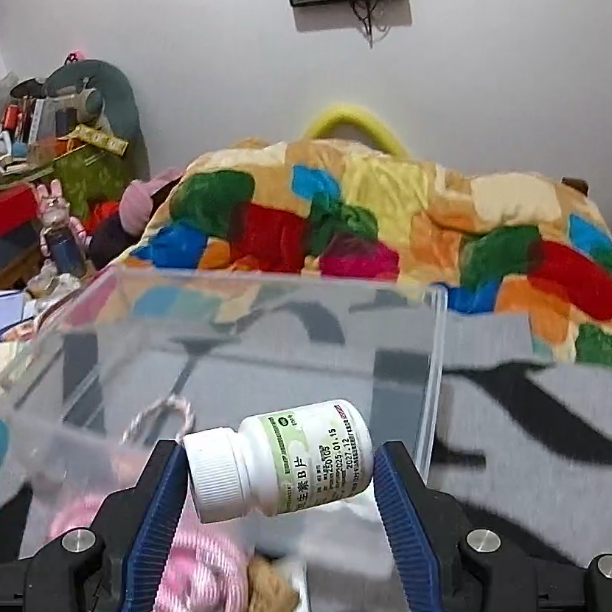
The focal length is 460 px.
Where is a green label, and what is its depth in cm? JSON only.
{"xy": [285, 459], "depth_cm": 11.5}
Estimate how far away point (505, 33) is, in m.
1.15
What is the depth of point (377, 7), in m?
1.23
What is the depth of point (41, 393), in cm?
29.1
